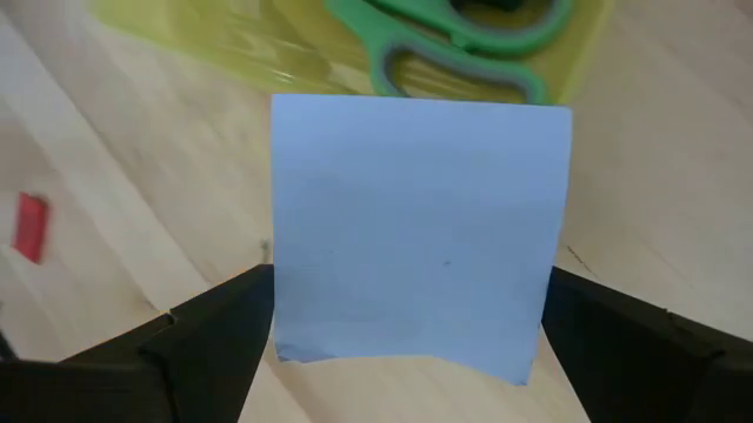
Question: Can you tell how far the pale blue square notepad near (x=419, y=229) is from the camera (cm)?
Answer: 9.6 centimetres

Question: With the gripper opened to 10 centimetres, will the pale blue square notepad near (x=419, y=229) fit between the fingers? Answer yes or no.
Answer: yes

